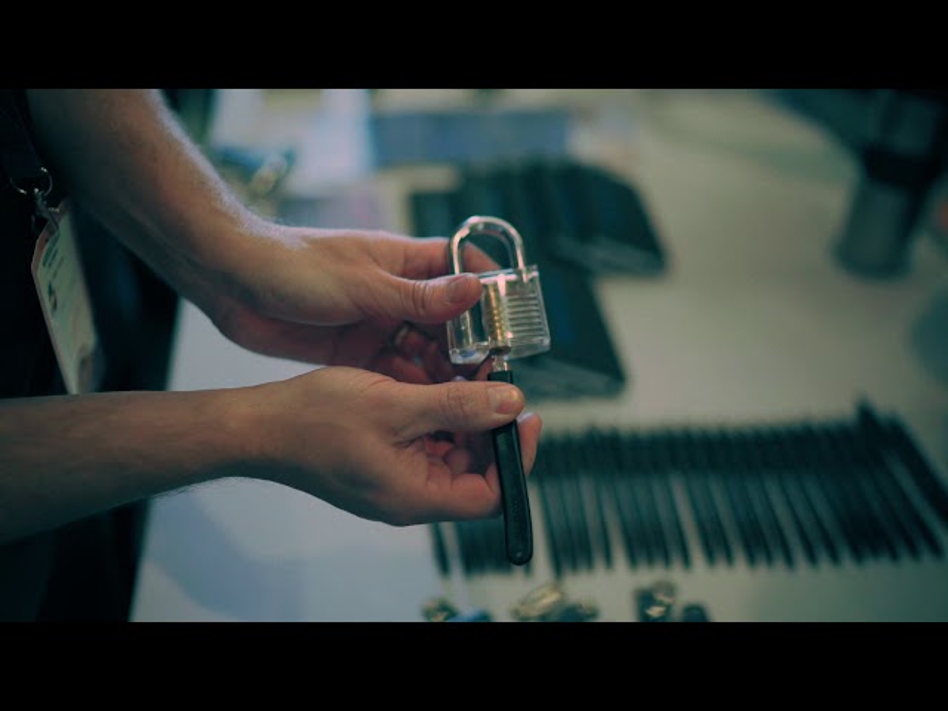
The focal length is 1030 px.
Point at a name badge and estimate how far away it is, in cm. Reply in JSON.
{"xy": [67, 304], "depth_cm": 56.2}
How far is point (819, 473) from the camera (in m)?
0.642
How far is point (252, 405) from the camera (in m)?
0.496
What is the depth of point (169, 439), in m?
0.490
